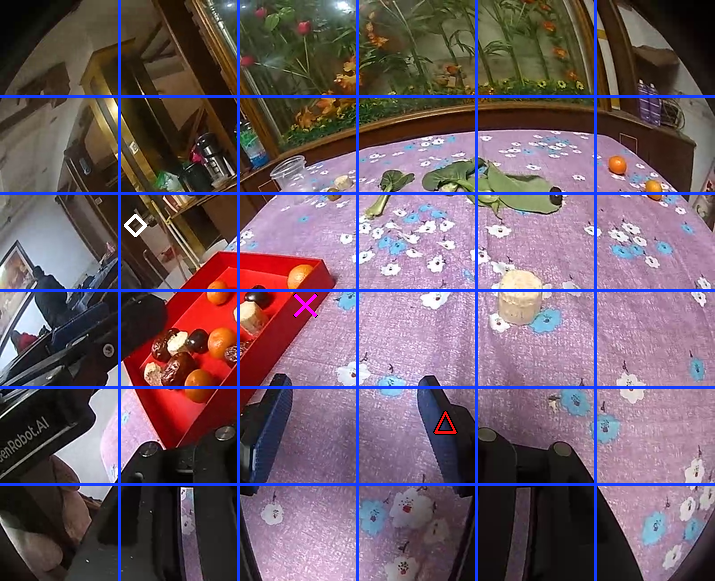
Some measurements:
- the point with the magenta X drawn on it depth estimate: 0.261 m
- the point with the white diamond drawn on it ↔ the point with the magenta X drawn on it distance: 5.083 m
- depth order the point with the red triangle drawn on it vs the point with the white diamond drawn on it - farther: the point with the white diamond drawn on it
